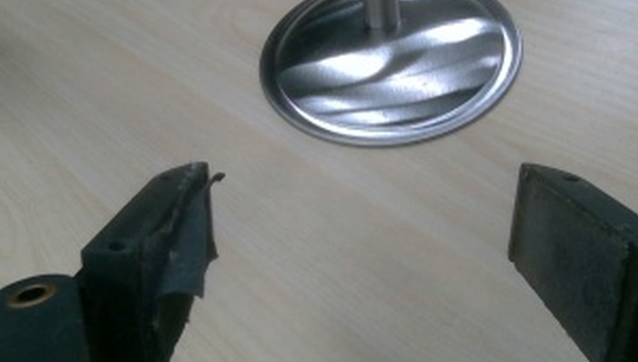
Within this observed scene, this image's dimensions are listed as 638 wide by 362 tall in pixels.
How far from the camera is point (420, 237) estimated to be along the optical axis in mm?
197

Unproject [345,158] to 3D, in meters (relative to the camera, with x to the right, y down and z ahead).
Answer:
(0.013, -0.011, 0.227)

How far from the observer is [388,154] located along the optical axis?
0.736 feet

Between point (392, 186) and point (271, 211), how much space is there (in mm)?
57

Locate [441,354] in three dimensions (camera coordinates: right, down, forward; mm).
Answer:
(45, 63, 171)

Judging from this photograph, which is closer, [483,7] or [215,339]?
[215,339]

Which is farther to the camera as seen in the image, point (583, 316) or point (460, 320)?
point (460, 320)

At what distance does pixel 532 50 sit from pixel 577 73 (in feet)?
0.087

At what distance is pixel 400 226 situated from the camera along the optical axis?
0.662 ft

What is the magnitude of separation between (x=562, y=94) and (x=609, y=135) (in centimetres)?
3.0

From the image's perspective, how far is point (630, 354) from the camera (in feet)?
0.233

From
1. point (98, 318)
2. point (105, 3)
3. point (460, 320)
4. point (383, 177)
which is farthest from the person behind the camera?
point (105, 3)

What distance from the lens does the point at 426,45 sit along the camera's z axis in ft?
0.828

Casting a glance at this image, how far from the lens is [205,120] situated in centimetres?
25.8

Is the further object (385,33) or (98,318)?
(385,33)

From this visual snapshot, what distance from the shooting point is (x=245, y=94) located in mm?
264

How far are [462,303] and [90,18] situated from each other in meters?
0.325

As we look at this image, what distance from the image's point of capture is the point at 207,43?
0.298 meters

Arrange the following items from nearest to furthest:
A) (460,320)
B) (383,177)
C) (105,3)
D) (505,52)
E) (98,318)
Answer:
1. (98,318)
2. (460,320)
3. (383,177)
4. (505,52)
5. (105,3)

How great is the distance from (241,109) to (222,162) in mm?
37

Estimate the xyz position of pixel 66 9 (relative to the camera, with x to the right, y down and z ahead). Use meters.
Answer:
(-0.197, -0.134, 0.354)

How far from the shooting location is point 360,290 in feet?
0.620

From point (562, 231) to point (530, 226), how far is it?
0.035 ft
